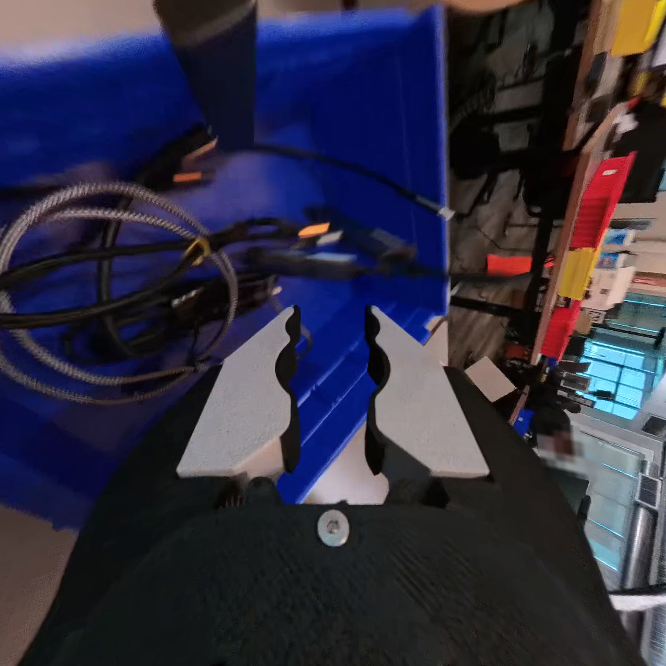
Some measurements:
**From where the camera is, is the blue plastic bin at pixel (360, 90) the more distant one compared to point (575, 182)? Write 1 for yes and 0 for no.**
0

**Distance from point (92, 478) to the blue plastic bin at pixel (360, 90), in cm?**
28.9 centimeters

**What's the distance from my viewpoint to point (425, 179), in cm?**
20.8 centimeters

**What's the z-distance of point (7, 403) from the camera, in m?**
0.140 meters

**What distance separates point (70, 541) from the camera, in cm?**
18.3 centimeters

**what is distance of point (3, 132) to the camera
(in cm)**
7.9 centimeters

